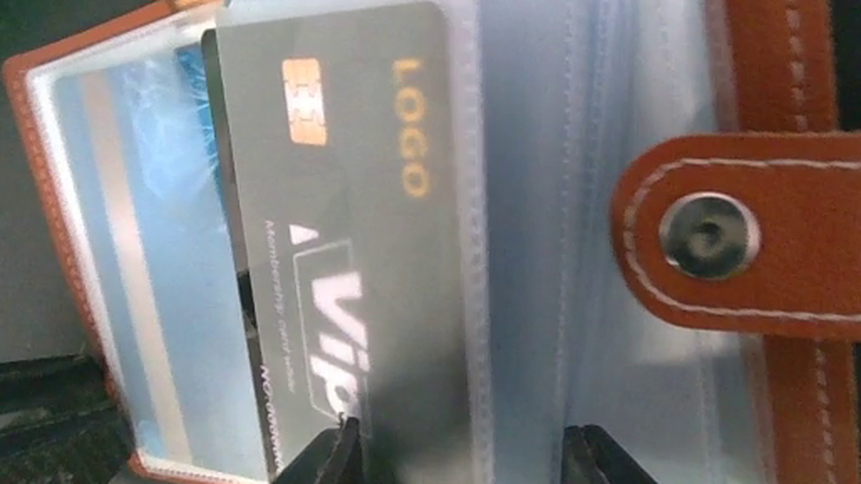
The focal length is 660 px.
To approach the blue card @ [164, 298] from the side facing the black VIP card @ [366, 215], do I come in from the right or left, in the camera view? Right
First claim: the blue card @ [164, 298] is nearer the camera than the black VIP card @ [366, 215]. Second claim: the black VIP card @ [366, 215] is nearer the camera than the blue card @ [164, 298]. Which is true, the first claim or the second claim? The second claim
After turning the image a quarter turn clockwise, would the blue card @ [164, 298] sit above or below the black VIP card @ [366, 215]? Above
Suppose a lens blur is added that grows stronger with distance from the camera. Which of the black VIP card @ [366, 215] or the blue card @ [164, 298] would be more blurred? The blue card
